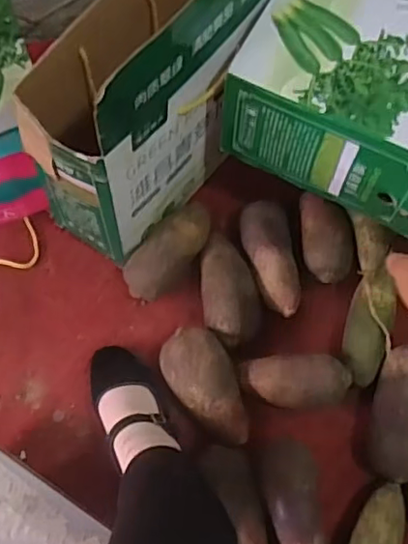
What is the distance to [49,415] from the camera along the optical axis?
777 millimetres

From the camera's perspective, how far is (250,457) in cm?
70.5

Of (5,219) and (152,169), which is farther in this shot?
(5,219)

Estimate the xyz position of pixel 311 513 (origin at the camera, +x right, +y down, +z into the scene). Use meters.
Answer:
(0.121, 0.273, 0.654)

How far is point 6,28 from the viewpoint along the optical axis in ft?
2.272

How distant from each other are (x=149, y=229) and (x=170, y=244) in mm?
55

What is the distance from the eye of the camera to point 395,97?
66.3 cm

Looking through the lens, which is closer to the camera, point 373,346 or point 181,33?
point 181,33

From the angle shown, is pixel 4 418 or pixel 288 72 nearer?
pixel 288 72

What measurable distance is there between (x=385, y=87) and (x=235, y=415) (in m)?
0.407

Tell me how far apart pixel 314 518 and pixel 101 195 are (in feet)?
1.446

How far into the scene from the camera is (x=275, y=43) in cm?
68.4

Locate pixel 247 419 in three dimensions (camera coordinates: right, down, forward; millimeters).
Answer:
(55, 187, 740)

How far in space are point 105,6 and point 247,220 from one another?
0.319 m

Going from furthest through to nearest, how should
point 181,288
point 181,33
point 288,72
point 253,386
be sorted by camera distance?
point 181,288 → point 253,386 → point 288,72 → point 181,33

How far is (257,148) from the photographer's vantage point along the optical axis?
2.469ft

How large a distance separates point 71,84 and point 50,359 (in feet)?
1.175

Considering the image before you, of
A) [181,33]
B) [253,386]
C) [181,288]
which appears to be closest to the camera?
[181,33]

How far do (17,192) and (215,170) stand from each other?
0.298m

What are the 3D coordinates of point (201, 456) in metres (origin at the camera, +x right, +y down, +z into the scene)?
(-0.003, 0.225, 0.706)

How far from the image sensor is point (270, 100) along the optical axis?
2.214 ft

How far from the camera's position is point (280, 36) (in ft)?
2.269

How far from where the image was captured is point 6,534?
0.607 m
